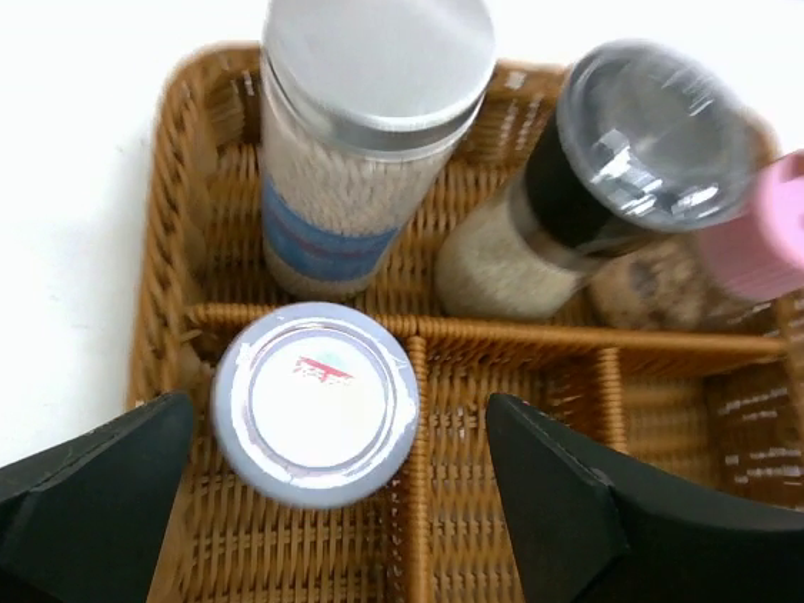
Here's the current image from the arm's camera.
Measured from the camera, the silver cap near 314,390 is 16.6 cm away.
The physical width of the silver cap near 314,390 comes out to 6.1 cm.
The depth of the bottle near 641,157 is 15.8 cm.
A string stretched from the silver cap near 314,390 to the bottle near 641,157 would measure 11.6 cm.
